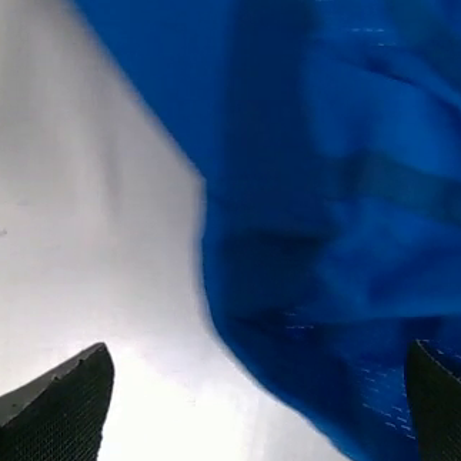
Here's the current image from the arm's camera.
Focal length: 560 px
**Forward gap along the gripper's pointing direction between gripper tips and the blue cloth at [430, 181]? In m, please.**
Projected onto the approach axis, the distance from the fingertips to the blue cloth at [430, 181] comes to 0.050 m.

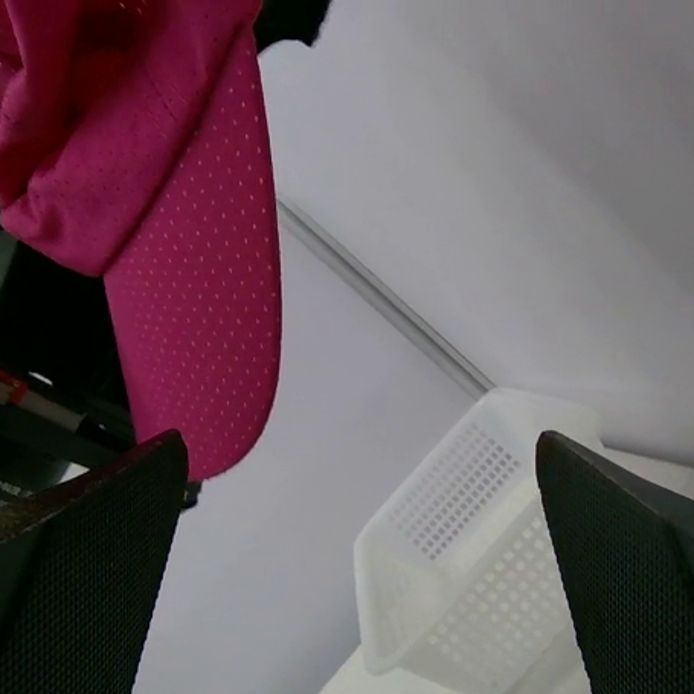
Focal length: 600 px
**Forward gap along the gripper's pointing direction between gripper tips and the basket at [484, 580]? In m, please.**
Projected onto the approach axis, the distance from the fingertips to the basket at [484, 580] comes to 0.069 m.

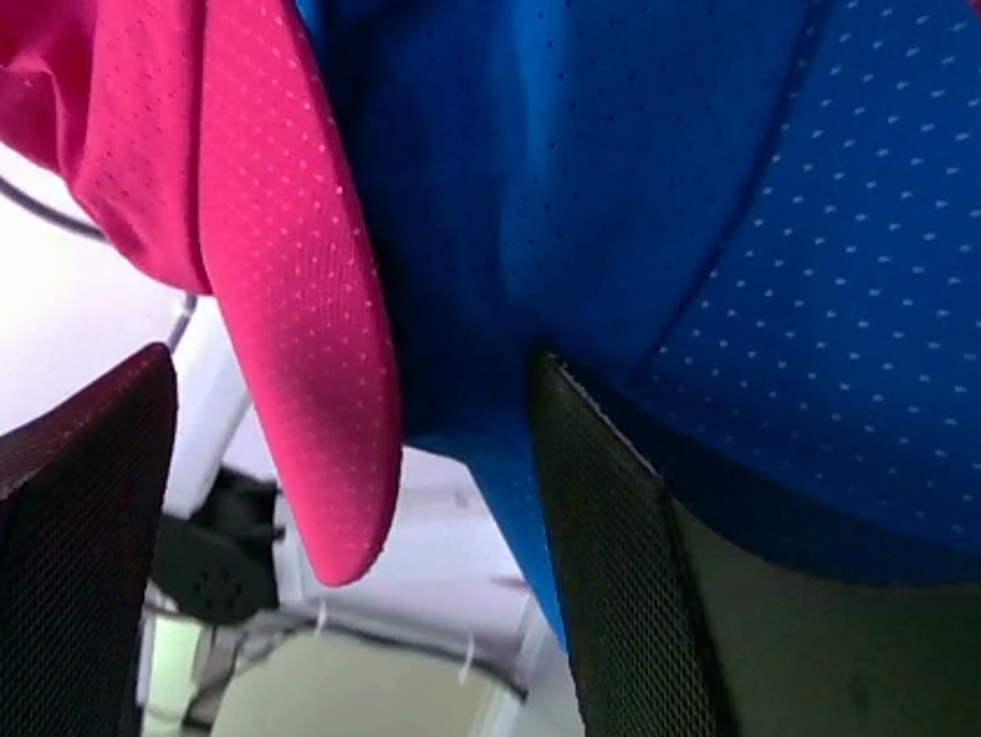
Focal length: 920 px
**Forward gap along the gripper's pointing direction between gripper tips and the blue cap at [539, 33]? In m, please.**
Projected onto the approach axis, the distance from the fingertips to the blue cap at [539, 33] comes to 0.025 m.

